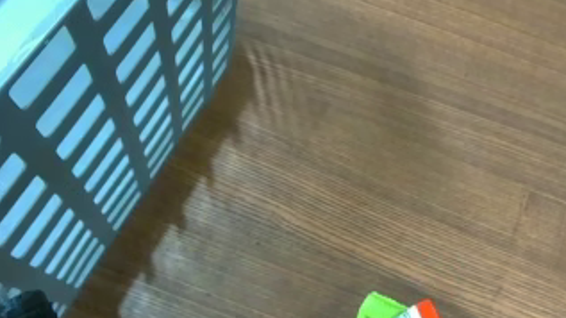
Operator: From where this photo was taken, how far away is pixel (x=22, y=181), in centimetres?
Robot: Approx. 20.3 cm
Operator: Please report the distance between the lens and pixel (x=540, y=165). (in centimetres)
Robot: Approx. 42.6 cm
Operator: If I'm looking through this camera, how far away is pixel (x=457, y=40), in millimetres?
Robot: Approx. 466 mm
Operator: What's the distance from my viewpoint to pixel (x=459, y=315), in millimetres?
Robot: Approx. 387 mm
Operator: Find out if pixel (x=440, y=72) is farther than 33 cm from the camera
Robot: Yes
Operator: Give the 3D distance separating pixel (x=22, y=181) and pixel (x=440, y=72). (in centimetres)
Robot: Approx. 33.7 cm
